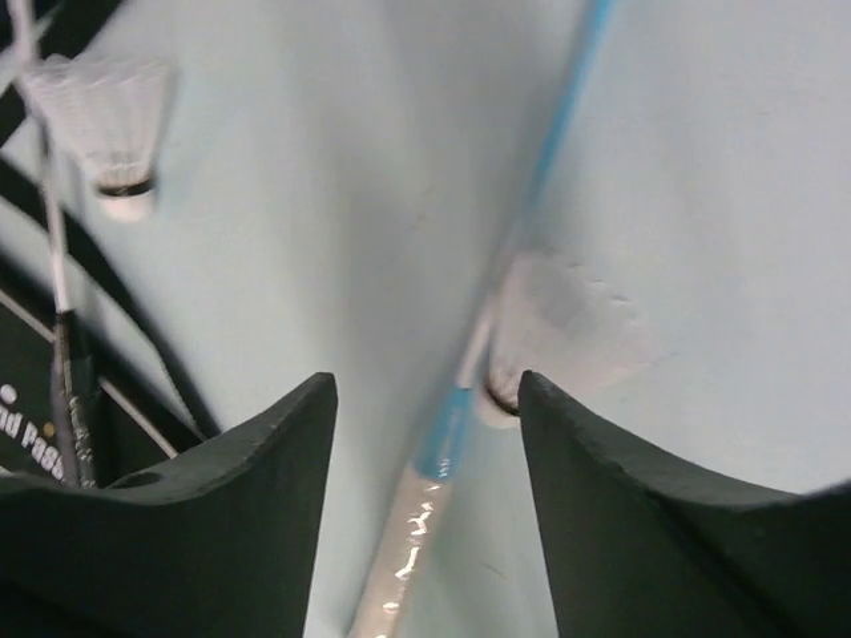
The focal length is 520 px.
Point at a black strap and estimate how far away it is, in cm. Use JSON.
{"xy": [67, 40], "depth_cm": 26.4}
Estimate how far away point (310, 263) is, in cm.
26.6
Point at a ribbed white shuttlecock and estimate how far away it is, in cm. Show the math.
Pixel: (565, 326)
Edges: (493, 332), (641, 367)
Size in pixels = √((641 - 493)² + (367 - 332)²) = 152 px
True size ≈ 6.7 cm
Distance from the camera = focal length · true size / size in pixels = 520 · 6.7 / 152 = 22.9 cm
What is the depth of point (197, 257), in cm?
28.4
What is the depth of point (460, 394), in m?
0.25
